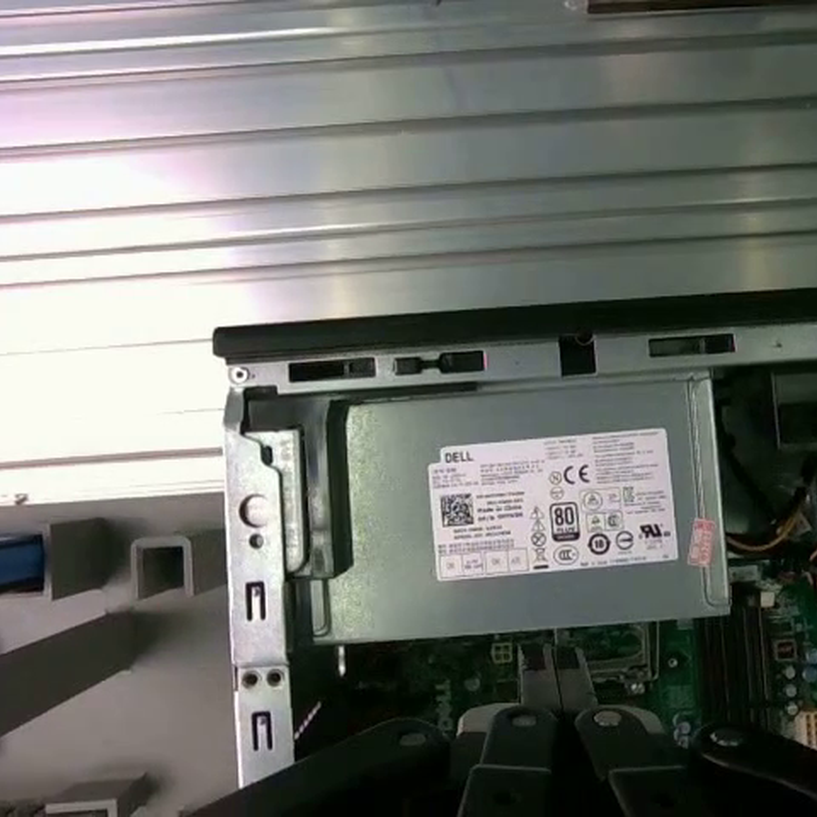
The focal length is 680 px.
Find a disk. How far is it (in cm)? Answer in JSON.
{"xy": [0, 567], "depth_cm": 30.1}
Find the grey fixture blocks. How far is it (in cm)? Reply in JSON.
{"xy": [82, 557], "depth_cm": 34.8}
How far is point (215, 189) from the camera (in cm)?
38.4
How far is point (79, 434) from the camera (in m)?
0.376
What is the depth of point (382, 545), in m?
0.215
